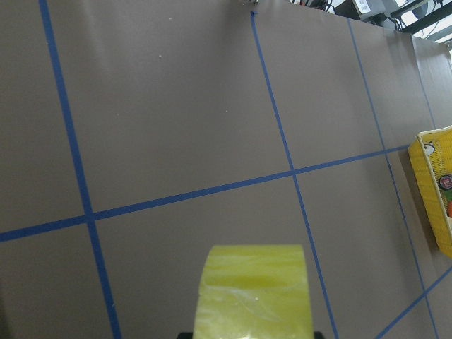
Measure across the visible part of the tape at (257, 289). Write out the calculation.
True span ≈ 4.9 cm
Edge pixels: (198, 292), (308, 292)
Span in the image = 308 − 198 = 110 px
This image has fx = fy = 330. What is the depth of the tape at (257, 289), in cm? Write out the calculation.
Depth = focal length × true span ÷ span in the image = 330 × 4.9 ÷ 110 = 14.7 cm
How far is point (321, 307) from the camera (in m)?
0.635
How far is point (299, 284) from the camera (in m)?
0.148
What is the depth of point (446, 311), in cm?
93.1
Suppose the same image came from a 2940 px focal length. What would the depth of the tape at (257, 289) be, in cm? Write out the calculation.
Depth = focal length × true span ÷ span in the image = 2940 × 4.9 ÷ 110 = 131.0 cm
